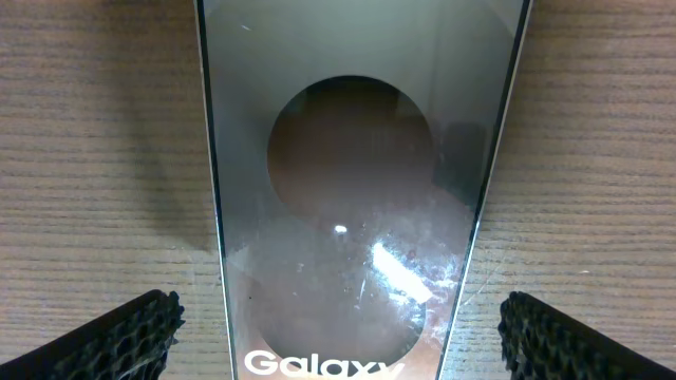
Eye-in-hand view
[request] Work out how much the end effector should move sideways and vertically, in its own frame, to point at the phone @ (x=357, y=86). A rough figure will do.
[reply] To center the phone @ (x=357, y=86) on the tool axis, the gripper moves 1 cm to the right and 6 cm up.
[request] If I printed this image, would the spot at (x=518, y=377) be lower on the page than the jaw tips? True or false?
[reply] True.
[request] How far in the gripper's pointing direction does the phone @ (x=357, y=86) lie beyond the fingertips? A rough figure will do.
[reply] Ignoring sideways offset, the phone @ (x=357, y=86) is ahead of the fingertips along the gripper's axis by 2 cm.
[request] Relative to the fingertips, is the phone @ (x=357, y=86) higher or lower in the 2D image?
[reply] In the 2D image, the phone @ (x=357, y=86) appears higher than the fingertips.
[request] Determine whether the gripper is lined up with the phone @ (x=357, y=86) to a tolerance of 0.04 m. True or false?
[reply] false
